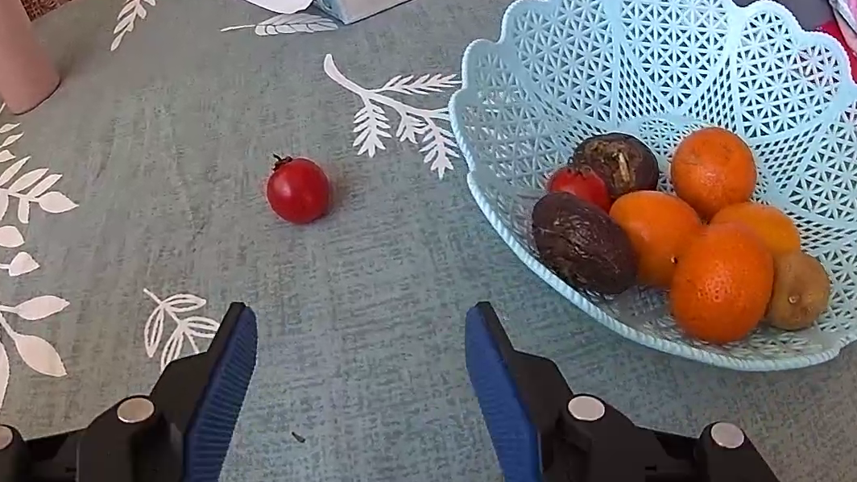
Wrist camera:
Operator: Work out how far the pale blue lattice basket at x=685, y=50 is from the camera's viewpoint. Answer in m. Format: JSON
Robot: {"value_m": 0.222}
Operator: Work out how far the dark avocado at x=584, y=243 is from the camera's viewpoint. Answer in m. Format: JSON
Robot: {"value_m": 0.135}
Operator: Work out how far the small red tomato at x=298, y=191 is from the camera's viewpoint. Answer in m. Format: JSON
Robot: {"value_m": 0.221}
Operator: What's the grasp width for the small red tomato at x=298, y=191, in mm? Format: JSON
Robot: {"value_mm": 31}
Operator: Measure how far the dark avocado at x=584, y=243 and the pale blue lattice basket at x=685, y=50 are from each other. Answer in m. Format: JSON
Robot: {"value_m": 0.171}
